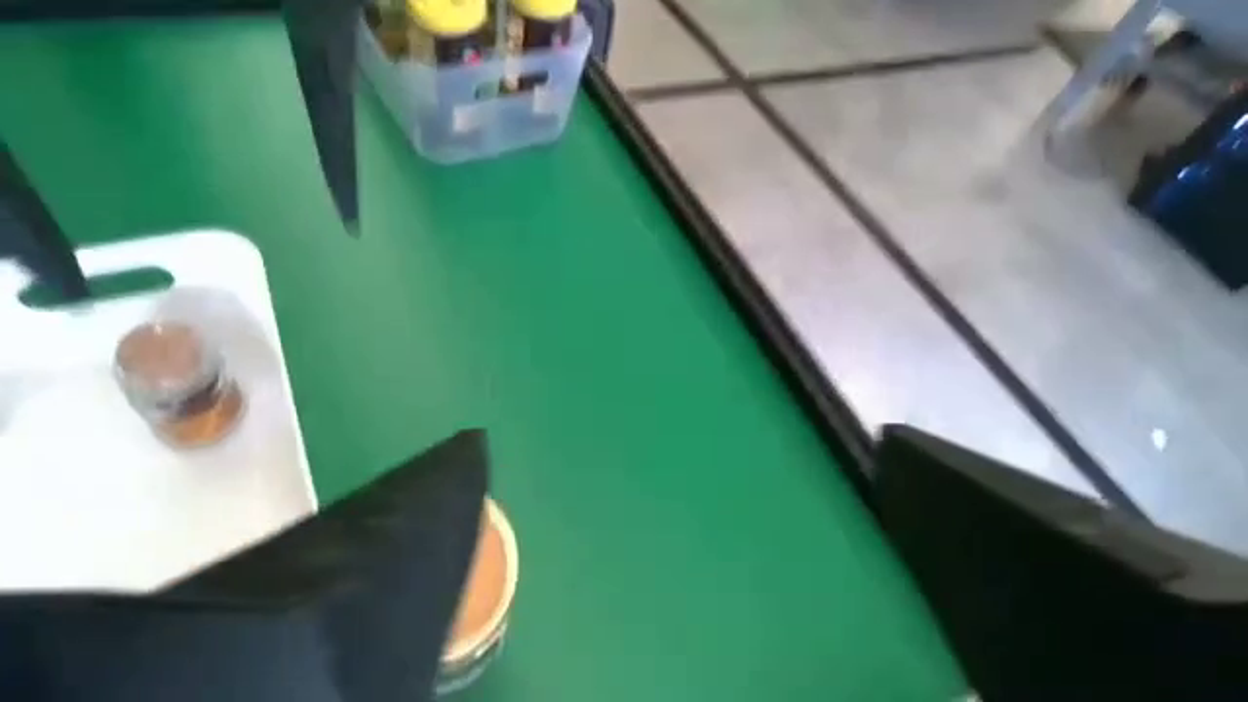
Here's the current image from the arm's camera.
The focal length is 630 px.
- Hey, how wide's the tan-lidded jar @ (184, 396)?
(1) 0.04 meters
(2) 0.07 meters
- (1) 0.04 meters
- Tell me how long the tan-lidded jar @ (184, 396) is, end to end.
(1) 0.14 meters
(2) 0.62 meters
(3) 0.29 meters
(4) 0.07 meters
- (4) 0.07 meters
